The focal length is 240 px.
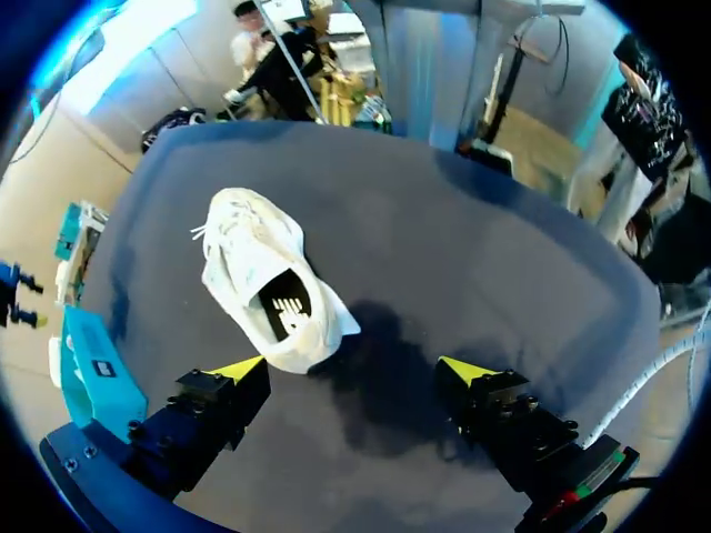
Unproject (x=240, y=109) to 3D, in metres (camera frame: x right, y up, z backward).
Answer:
(-1.115, 1.602, -1.705)

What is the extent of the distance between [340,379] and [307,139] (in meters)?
0.395

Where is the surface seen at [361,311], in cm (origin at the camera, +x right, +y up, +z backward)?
(0.9, -4.7, -27.8)

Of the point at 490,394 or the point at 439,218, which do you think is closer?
the point at 490,394

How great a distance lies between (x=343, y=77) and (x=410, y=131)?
1210 millimetres

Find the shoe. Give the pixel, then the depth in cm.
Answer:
(272,289), 25.6 cm

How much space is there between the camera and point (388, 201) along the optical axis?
1.036 feet

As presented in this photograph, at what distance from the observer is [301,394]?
0.842 feet

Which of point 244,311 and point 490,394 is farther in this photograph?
point 244,311

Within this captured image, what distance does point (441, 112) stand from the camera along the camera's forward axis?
51.7 cm

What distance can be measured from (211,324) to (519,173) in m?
1.653

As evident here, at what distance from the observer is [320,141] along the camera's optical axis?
1.214ft

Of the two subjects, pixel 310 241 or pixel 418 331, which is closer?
pixel 418 331

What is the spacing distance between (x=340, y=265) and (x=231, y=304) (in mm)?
141

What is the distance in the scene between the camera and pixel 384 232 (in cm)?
30.3

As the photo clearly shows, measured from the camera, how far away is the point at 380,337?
26.6 cm

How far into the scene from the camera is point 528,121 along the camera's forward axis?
49.46 inches

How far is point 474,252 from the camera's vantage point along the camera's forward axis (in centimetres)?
27.8
